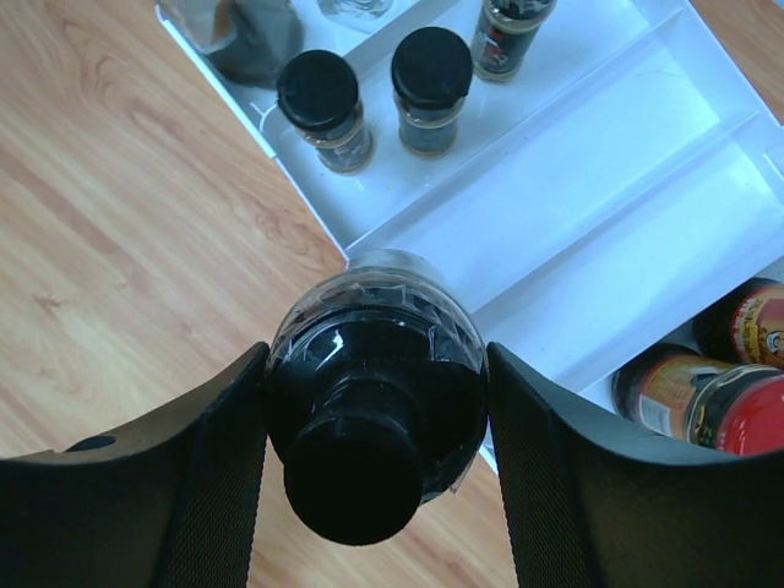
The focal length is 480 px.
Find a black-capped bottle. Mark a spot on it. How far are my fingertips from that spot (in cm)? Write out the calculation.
Where the fingertips would meet: at (383, 356), depth ≈ 14.9 cm
Black-capped bottle: at (376, 386), depth ≈ 10.1 cm
Ahead = object depth − fingertip depth = 10.1 − 14.9 = -4.8 cm
Right of the fingertips ≈ -0.1 cm
Down from the fingertips ≈ 0.0 cm
Total distance = √(ahead² + right² + down²) = √((-4.8)² + (-0.1)² + 0.0²) = 4.8 cm
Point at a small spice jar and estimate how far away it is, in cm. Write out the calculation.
Location: (320, 101)
Edges: (301, 134), (358, 87)
Size in the image = √((358 − 301)² + (134 − 87)²) = 74 px
True size ≈ 3.6 cm
Depth = focal length × true size / size in the image = 480 × 3.6 / 74 = 23.4 cm
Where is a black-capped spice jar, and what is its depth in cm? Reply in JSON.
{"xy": [507, 27], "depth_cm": 25.8}
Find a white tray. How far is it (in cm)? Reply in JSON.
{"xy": [605, 195], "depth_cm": 32.6}
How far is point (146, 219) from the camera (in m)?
0.352
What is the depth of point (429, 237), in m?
0.334
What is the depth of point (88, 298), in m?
0.356
